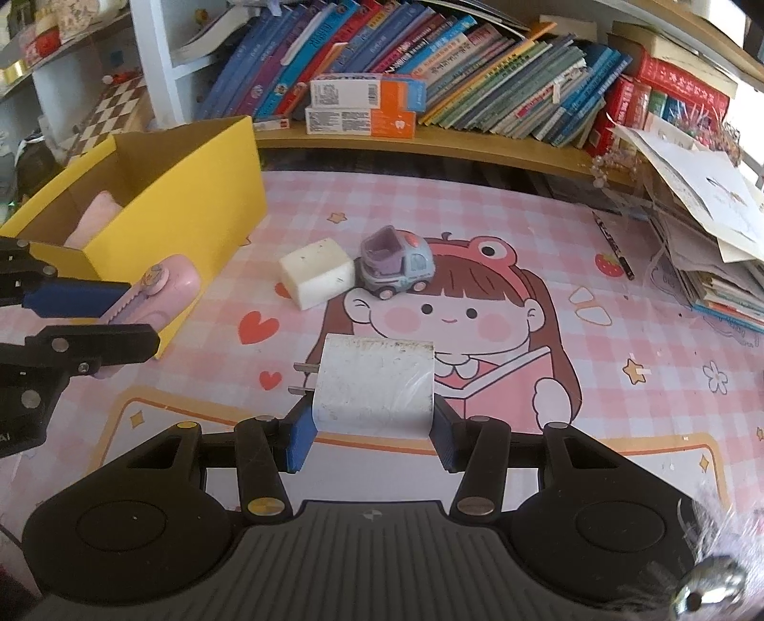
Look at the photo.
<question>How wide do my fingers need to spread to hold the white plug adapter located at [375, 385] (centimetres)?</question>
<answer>Maybe 5 cm.</answer>
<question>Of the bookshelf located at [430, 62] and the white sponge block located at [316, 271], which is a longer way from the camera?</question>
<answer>The bookshelf.</answer>
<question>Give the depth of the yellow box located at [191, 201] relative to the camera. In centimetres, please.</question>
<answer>It's about 25 cm away.</answer>
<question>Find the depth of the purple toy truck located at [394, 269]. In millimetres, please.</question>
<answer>Depth: 276 mm.</answer>
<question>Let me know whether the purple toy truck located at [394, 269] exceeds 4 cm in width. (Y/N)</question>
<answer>Y</answer>
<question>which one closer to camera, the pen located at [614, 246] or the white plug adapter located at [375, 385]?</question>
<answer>Looks like the white plug adapter.</answer>
